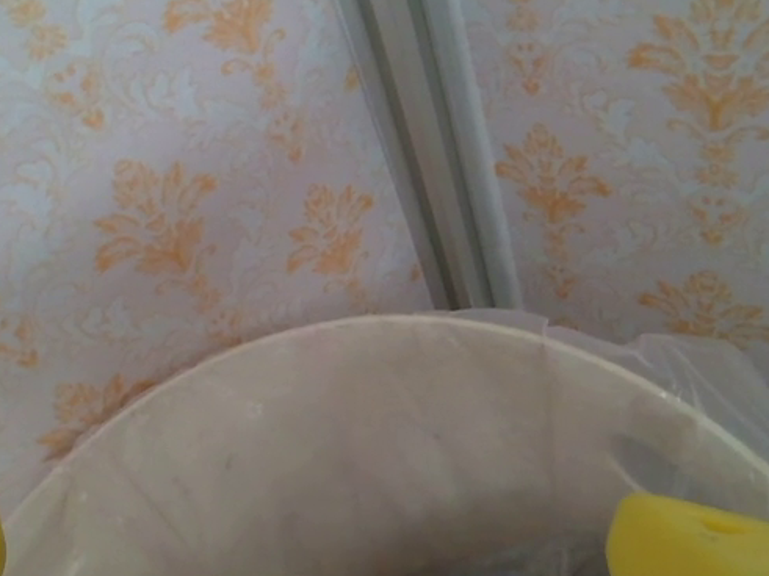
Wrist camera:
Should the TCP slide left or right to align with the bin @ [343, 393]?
Confirmed: right.
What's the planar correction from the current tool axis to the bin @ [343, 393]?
Move 0.015 m to the right and 0.064 m down.
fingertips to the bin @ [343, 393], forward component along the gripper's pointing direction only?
0.125 m.
